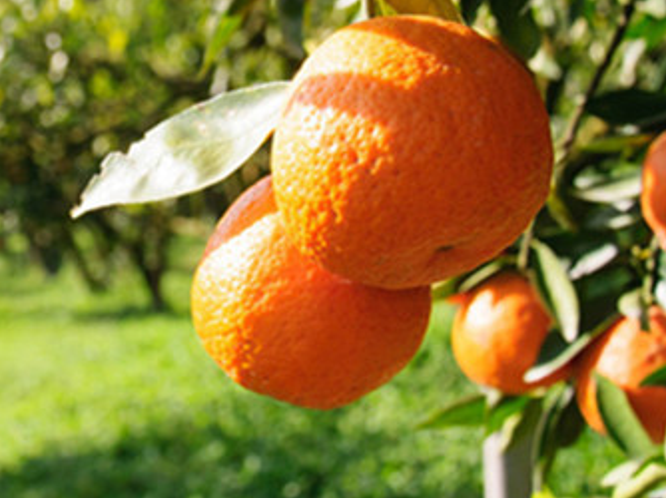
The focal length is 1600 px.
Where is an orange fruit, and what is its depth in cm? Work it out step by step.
Position in the image: (409, 152)
Edge pixels: (282, 212), (537, 90)
Span in the image = √((537 - 282)² + (212 - 90)²) = 283 px
Actual span ≈ 7.1 cm
Depth = focal length × actual span / span in the image = 1600 × 7.1 / 283 = 40.1 cm
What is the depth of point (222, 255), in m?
0.451
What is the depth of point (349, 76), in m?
0.402
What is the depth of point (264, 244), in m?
0.444
